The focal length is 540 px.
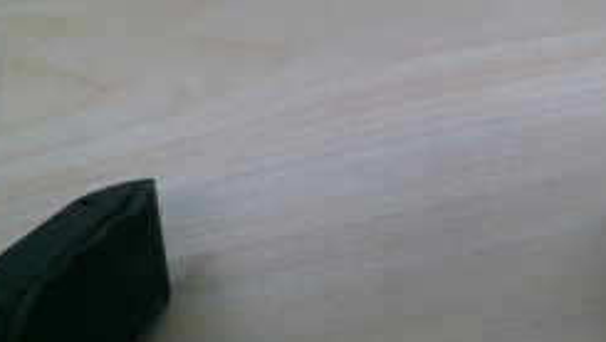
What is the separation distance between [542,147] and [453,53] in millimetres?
39

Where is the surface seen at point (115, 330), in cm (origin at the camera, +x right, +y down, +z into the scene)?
(-2.8, 2.4, 8.4)

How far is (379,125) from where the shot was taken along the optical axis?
0.482ft

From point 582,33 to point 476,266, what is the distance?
0.083 metres

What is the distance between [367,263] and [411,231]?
1.4 centimetres

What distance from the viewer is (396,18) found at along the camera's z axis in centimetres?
16.3

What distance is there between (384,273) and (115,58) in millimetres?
102

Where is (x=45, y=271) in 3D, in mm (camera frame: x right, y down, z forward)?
(-32, 13, 71)

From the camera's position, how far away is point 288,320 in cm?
12.6

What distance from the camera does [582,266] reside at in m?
0.123

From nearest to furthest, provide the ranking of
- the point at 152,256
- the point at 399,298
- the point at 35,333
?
the point at 35,333 → the point at 152,256 → the point at 399,298

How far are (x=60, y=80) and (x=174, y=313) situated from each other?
8.2 cm

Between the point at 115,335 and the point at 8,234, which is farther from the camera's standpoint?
the point at 8,234

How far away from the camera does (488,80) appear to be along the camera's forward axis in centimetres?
15.0

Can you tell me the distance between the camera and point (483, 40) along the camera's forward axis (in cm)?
15.6

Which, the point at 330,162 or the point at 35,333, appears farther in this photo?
the point at 330,162

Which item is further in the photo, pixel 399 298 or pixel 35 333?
pixel 399 298

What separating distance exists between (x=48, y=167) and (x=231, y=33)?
6.3 centimetres

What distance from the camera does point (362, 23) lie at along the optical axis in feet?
0.538

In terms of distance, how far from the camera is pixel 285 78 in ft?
0.517

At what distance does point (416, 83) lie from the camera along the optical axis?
15.2 centimetres

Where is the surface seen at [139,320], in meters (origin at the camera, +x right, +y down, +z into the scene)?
(-0.026, 0.025, 0.092)

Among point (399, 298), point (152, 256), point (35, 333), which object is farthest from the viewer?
point (399, 298)
